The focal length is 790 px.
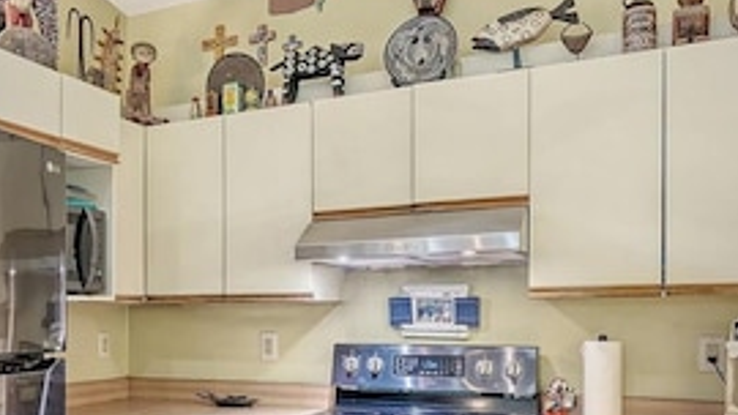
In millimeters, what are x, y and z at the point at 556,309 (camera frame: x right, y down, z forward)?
(627, 374, 2979)

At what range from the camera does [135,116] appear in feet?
10.9

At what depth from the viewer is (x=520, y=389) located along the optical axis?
9.56 feet

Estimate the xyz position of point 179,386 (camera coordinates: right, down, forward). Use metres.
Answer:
(-0.83, 0.78, 3.35)

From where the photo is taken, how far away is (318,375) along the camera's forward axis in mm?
3187

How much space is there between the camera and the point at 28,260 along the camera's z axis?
5.86ft

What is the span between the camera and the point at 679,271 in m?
2.62

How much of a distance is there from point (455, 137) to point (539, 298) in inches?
25.3

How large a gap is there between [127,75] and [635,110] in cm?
207

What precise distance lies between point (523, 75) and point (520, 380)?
3.40 feet

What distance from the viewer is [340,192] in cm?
295

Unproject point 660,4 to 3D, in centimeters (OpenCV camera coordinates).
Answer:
(91, -65, 303)

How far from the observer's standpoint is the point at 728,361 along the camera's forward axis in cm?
258

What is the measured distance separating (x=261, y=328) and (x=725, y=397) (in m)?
1.64

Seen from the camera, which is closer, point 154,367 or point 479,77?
point 479,77

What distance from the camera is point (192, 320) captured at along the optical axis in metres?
3.38

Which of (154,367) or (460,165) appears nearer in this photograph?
(460,165)

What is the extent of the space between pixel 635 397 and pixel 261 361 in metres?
1.38

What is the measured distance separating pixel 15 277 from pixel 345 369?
163 centimetres

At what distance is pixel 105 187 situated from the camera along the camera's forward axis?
9.73ft
